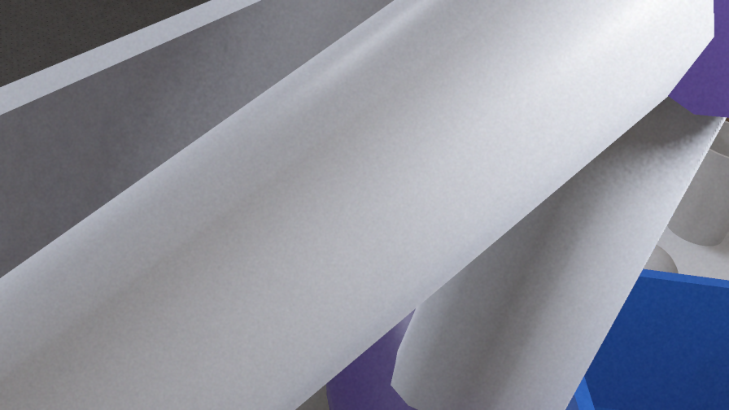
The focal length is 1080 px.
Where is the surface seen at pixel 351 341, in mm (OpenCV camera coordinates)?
(-3, 33, 260)

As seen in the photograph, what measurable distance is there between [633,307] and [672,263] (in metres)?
0.141

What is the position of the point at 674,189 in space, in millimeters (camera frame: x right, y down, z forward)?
(102, -5, 355)

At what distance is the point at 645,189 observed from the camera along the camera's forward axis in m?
0.348

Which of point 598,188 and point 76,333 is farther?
point 598,188

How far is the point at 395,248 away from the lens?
0.256 m

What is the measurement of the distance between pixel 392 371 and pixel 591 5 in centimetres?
19.9

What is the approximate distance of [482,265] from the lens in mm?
377

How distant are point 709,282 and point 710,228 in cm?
28.3

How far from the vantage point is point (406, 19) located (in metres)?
0.276

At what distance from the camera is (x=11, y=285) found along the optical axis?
0.801ft

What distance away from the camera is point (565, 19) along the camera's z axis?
10.83 inches

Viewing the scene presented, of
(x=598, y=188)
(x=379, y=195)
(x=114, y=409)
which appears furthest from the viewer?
(x=598, y=188)

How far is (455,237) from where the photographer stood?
0.267 meters

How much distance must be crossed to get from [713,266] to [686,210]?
0.057 metres

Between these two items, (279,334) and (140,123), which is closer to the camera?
(279,334)

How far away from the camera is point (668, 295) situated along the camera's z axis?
28.33 inches

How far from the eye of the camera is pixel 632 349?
0.744 metres

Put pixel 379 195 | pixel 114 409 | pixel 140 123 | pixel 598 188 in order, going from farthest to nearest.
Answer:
pixel 140 123 > pixel 598 188 > pixel 379 195 > pixel 114 409

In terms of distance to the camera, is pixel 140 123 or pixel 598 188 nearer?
pixel 598 188

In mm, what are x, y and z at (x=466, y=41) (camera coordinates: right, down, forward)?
(25, -41, 269)

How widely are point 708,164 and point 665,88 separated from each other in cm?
68.5
